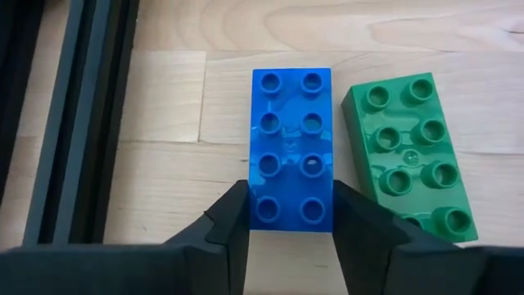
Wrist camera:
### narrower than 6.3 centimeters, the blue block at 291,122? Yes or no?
Yes

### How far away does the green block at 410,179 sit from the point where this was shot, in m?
0.098 meters

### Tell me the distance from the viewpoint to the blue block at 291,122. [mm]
102 millimeters

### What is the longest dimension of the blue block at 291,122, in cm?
6.2 centimeters

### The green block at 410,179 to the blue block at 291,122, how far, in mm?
49 millimeters

